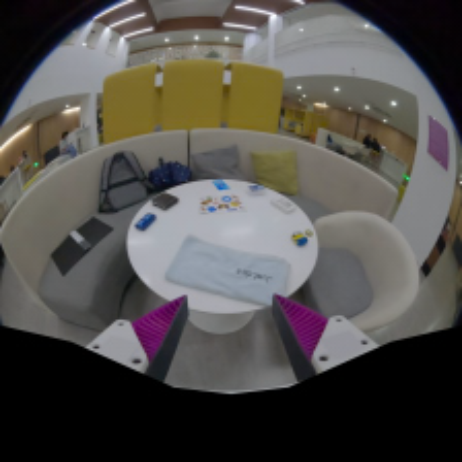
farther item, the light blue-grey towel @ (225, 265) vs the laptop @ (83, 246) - The laptop
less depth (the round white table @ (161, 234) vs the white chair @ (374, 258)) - The round white table
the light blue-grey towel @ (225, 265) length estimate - 15 inches
